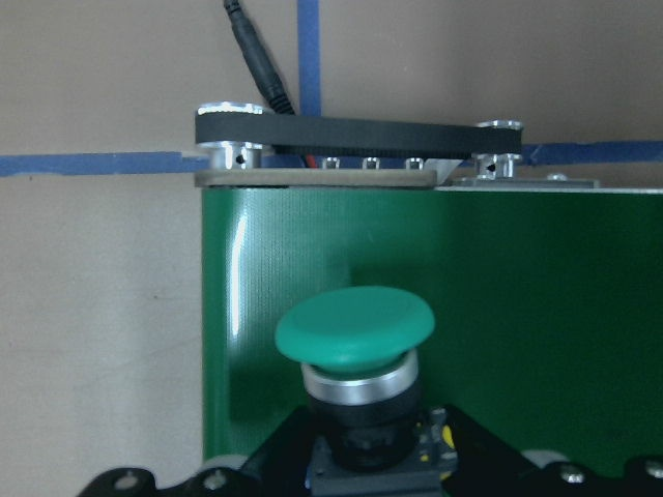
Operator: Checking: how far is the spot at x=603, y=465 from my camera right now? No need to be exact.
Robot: approximately 166 mm
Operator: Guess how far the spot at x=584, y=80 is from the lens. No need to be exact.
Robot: approximately 225 mm
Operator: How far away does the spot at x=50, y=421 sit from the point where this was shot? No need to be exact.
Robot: approximately 238 mm
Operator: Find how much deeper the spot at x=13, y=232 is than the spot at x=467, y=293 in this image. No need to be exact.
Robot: approximately 72 mm
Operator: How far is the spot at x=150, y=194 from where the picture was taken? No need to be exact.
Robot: approximately 230 mm
